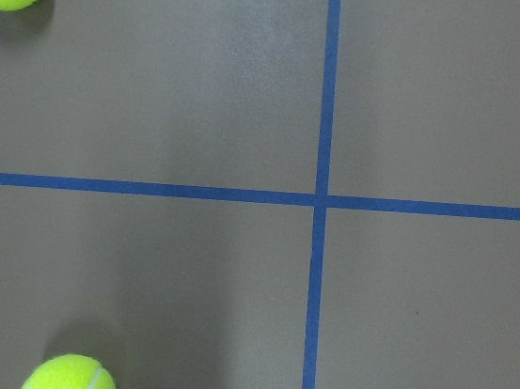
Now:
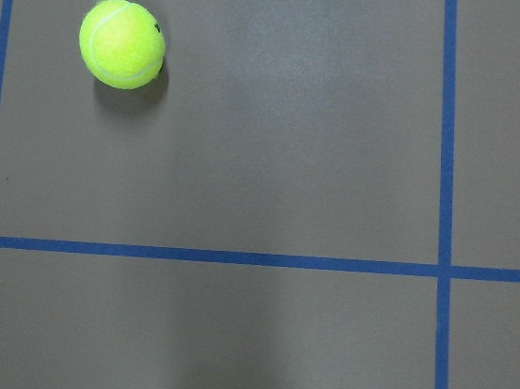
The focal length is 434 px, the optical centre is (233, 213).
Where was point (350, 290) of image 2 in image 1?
[229, 219]
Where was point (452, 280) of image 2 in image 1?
[328, 209]
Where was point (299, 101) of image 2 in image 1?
[186, 30]
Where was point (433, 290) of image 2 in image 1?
[309, 218]
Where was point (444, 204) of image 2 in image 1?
[323, 135]
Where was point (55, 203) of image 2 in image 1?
out of view
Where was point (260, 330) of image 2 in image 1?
[139, 258]
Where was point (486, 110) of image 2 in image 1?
[367, 43]
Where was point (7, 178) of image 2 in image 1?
out of view
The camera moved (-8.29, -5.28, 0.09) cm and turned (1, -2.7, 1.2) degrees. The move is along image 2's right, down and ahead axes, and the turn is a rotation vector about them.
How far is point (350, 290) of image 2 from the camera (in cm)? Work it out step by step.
Same point in image 1: (229, 219)
Lens distortion: small
Corrected for the turn = (229, 219) rotated by (-1, 2.7, -1.2) degrees = (250, 226)
Shift in x = 250 - 350 = -100 px
Pixels from centre = 250 - 233 = 17 px
Depth = (focal length × move right - pixels from centre × move ahead) / shift = (434 × (-8.29) - 17 × 0.09) / (-100) = (-3597.86 - 1.53) / (-100) = -3599.39 / (-100) = 36.0 cm
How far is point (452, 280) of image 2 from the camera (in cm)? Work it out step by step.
Same point in image 1: (328, 209)
Lens distortion: small
Corrected for the turn = (328, 209) rotated by (-1, 2.7, -1.2) degrees = (350, 214)
Shift in x = 350 - 452 = -102 px
Pixels from centre = 350 - 233 = 117 px
Depth = (focal length × move right - pixels from centre × move ahead) / shift = (434 × (-8.29) - 117 × 0.09) / (-102) = (-3597.86 - 10.53) / (-102) = -3608.39 / (-102) = 35.4 cm
